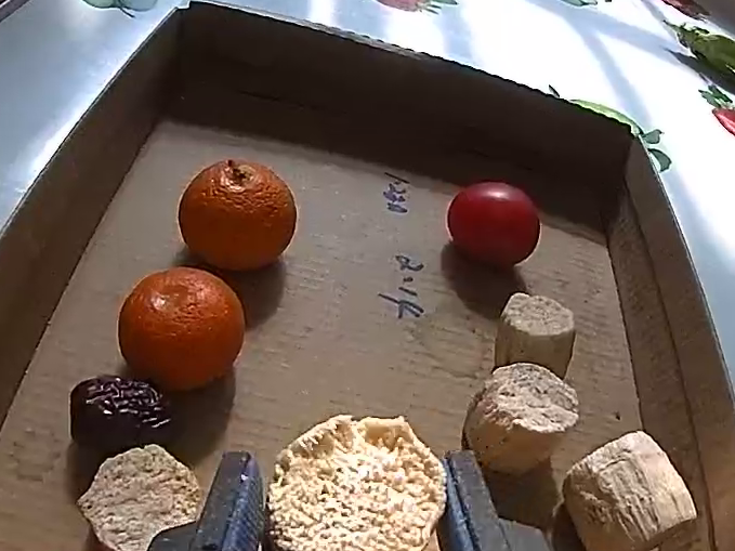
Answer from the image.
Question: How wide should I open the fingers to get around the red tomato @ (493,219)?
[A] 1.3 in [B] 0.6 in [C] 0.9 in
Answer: [A] 1.3 in

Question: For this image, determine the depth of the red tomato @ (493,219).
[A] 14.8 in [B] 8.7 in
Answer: [B] 8.7 in

